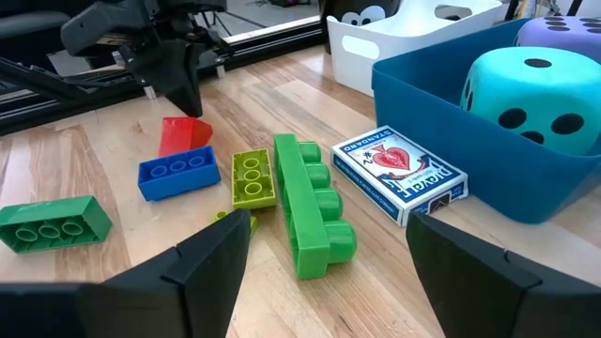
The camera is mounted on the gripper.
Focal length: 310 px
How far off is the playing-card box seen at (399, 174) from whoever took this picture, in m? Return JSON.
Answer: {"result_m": 0.239}
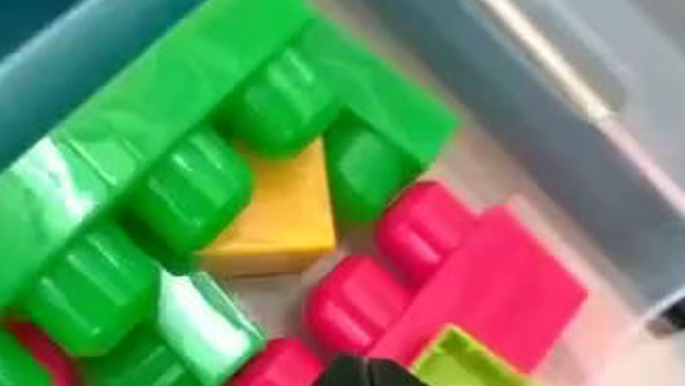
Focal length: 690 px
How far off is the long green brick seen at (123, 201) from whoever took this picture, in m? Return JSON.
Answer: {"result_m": 0.141}
